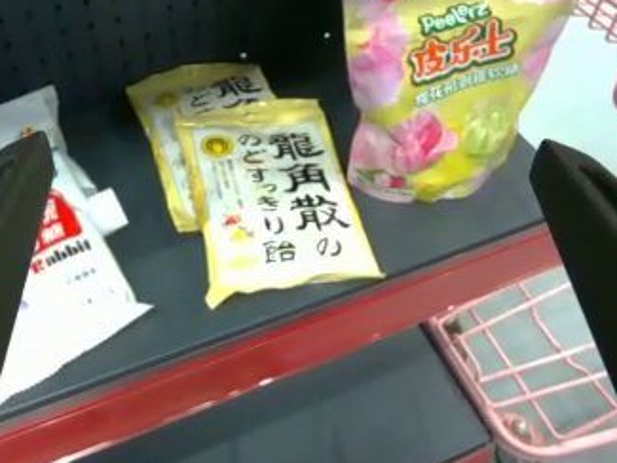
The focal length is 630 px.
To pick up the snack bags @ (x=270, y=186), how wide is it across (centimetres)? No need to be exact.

12 centimeters

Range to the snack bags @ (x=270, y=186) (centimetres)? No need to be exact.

50 centimeters

